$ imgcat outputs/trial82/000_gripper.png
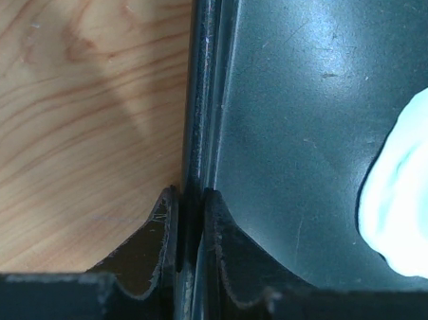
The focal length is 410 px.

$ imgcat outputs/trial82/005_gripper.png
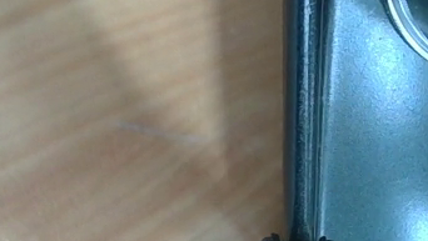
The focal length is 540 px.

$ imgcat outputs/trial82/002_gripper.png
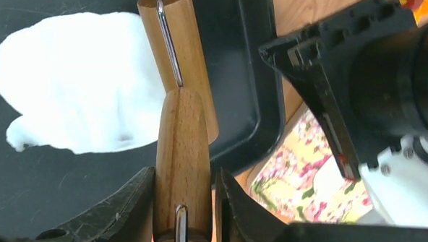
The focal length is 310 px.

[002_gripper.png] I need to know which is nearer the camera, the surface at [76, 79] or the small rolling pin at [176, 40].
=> Pretty sure it's the small rolling pin at [176, 40].
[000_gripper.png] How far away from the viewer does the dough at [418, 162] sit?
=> Around 16.3 centimetres.
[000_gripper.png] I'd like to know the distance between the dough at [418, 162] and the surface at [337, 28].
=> ~6.6 centimetres
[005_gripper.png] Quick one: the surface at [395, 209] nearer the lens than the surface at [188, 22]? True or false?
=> False
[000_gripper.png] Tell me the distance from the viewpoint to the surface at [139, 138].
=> That's 14.0 centimetres.
